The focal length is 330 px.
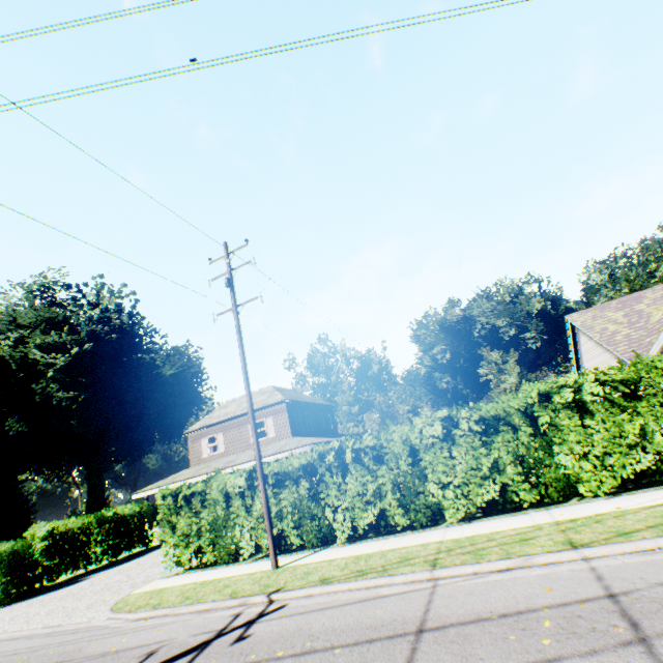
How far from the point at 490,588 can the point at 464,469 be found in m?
4.20

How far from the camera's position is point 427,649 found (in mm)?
4555

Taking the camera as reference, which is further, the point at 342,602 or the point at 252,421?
the point at 252,421

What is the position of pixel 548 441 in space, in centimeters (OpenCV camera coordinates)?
(677, 344, 1034)

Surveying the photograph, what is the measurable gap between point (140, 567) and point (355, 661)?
17.6 metres

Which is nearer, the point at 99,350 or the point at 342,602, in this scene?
the point at 342,602

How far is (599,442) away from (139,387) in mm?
49560

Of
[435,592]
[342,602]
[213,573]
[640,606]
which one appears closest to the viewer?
[640,606]

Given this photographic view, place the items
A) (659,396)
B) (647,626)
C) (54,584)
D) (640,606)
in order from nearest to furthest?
(647,626), (640,606), (659,396), (54,584)

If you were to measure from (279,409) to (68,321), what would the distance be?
1404 inches

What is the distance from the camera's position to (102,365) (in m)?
43.7

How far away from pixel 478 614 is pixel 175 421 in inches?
2105

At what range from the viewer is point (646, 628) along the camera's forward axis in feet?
12.8

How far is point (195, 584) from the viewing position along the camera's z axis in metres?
10.5

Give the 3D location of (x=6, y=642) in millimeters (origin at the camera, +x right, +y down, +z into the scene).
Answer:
(-9651, 9251, 9852)

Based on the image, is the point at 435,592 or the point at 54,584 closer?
the point at 435,592

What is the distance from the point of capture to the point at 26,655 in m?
8.41

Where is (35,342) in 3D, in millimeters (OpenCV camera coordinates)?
(-35492, 1305, 39781)

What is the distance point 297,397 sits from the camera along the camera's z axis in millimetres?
30312

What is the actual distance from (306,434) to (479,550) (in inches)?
867

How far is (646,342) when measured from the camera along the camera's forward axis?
56.7 feet

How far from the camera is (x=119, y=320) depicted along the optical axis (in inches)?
1816

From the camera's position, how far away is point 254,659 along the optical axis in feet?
17.9
